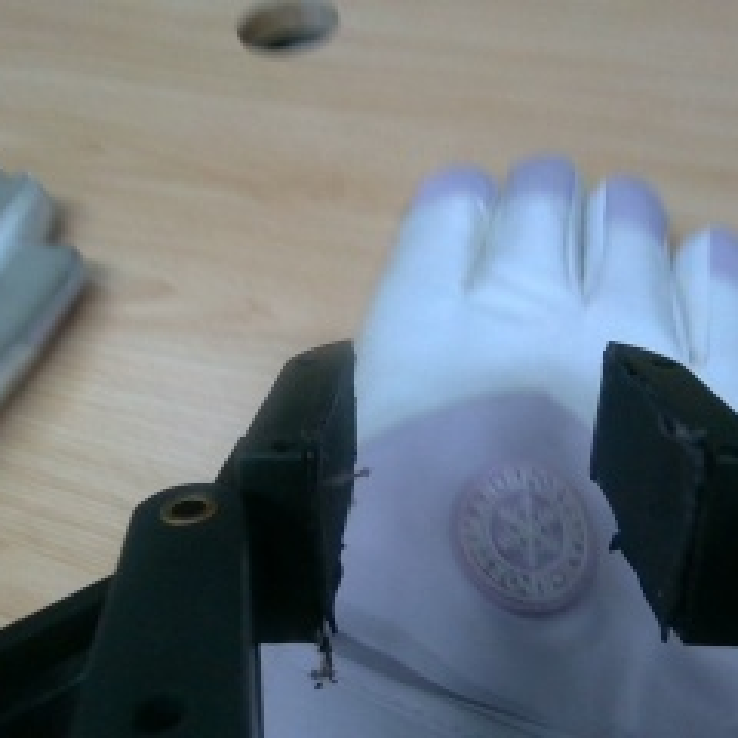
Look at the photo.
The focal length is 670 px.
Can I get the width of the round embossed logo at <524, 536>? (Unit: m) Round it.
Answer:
It's about 0.03 m across.
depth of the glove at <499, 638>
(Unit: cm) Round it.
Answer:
It's roughly 12 cm from the lens.
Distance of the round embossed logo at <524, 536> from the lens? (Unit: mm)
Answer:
It's 132 mm away.
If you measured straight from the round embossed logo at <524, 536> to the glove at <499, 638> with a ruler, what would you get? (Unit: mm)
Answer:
Looks like 20 mm.
